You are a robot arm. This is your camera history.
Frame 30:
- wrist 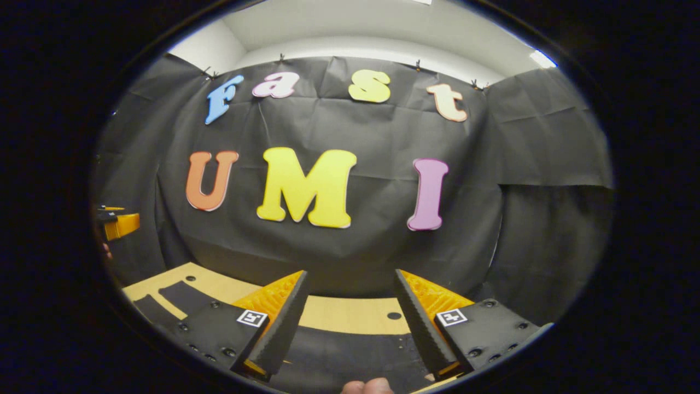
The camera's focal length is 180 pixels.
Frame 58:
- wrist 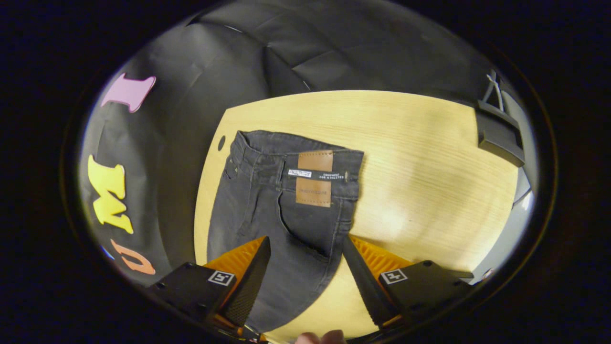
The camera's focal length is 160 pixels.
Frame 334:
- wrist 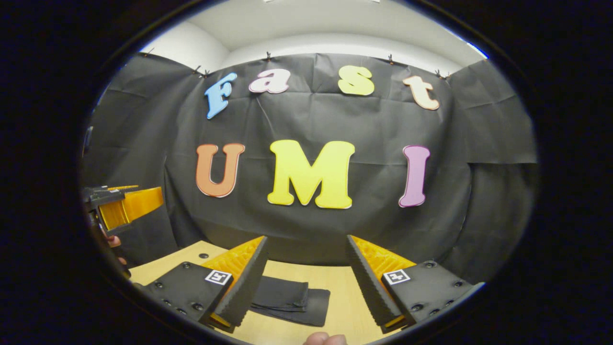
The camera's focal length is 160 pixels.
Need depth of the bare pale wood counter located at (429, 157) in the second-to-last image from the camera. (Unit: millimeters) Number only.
117

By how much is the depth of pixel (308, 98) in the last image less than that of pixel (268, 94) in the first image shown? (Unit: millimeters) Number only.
112

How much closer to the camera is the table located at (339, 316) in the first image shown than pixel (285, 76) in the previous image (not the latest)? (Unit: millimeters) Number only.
91

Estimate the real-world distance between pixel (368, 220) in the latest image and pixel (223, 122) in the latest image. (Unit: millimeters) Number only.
678

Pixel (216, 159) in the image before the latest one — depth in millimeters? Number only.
435

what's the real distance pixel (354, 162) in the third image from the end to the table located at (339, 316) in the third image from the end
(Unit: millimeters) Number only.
625

